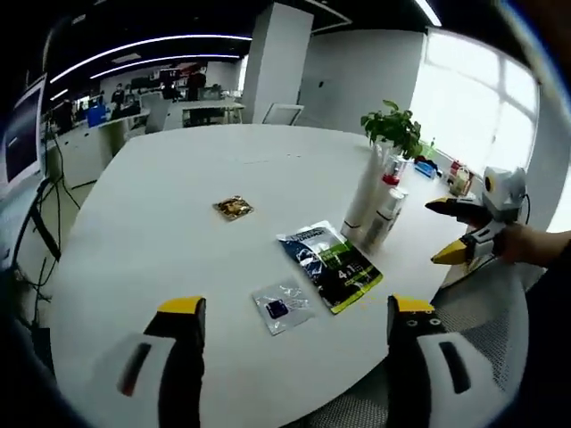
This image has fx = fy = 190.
How far is the point at (271, 66) beyond the point at (272, 314) as seen from the camera? Answer in centimetres. Return JSON.

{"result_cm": 193.4}

How far is the point at (177, 116) beyond the point at (285, 264) as seen from the camera? Answer in centimetres. Return JSON.

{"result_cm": 143.5}

How far is the point at (287, 316) beyond the point at (215, 358) as seen from the camera? Answer in centimetres. Return JSON.

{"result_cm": 6.0}

